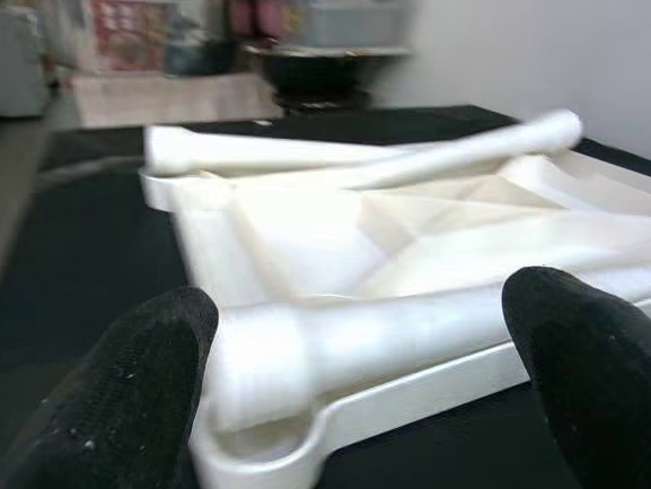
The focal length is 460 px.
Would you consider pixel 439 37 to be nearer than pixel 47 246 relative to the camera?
No

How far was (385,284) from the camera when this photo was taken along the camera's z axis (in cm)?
31.6

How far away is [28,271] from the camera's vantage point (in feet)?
1.134

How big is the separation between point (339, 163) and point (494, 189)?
0.536ft

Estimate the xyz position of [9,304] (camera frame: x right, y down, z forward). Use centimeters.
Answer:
(-21.4, 4.1, 31.0)

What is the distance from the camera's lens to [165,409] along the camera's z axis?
73 mm

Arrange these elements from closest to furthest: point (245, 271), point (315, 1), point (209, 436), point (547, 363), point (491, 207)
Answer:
point (547, 363) < point (209, 436) < point (245, 271) < point (491, 207) < point (315, 1)

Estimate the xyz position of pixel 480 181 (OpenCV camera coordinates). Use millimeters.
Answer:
(165, -67, 487)

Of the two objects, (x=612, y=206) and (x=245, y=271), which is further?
(x=612, y=206)

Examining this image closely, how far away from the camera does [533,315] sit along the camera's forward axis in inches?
3.48

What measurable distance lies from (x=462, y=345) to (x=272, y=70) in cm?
92.3

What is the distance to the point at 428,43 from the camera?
99.5 centimetres

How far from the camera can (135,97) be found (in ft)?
3.659

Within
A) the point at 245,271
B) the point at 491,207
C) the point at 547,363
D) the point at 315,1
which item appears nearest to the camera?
the point at 547,363

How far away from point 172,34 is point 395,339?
112.9 centimetres

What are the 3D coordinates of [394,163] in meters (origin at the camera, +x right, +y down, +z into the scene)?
(0.072, -0.084, 0.477)

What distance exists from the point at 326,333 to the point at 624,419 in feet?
0.434

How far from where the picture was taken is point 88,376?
65 millimetres

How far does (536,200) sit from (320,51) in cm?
66.7

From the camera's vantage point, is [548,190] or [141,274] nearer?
[141,274]

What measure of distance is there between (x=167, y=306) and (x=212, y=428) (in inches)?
4.75

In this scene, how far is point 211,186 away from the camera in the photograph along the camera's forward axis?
42.5 centimetres

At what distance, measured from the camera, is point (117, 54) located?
1.092m
